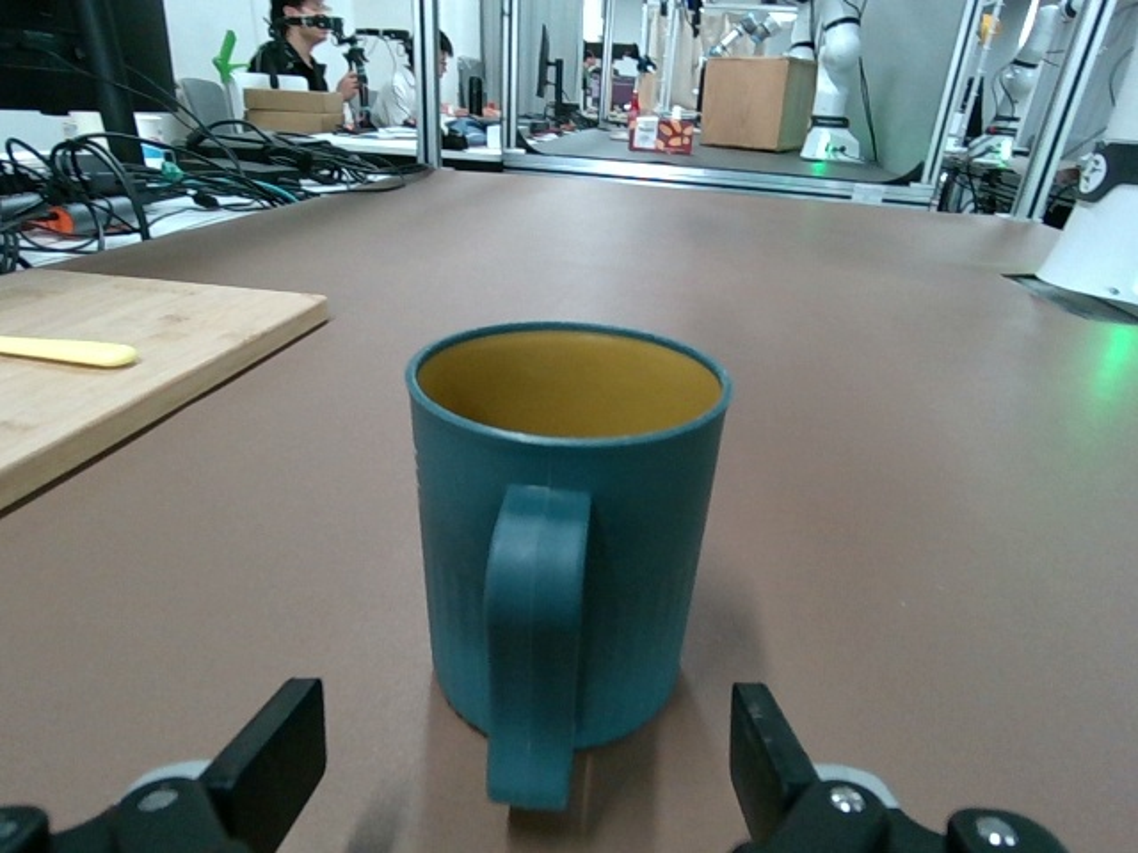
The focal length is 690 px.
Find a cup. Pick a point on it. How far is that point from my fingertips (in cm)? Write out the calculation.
Where the fingertips would meet: pixel (531, 694), depth: about 16.4 cm
Cup: pixel (614, 418), depth: about 21.1 cm
Forward = object depth - fingertip depth = 21.1 - 16.4 = 4.7 cm
Right of the fingertips: about 2.2 cm
Down from the fingertips: about -6.7 cm
Distance = sqrt(forward^2 + right^2 + down^2) = sqrt(4.7^2 + 2.2^2 + (-6.7)^2) = 8.5 cm
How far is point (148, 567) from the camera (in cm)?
23.8
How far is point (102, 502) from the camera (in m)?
0.272
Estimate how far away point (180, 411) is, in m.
0.351
